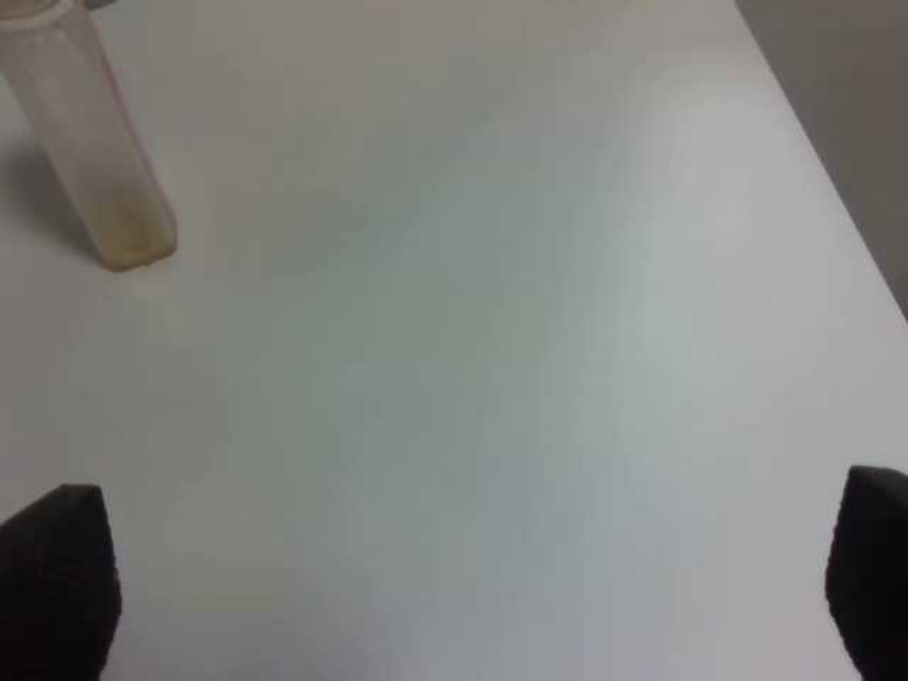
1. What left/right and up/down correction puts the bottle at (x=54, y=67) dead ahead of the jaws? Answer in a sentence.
Jog 16.1 cm to the left and 3.9 cm up.
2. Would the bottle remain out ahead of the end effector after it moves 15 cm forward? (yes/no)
yes
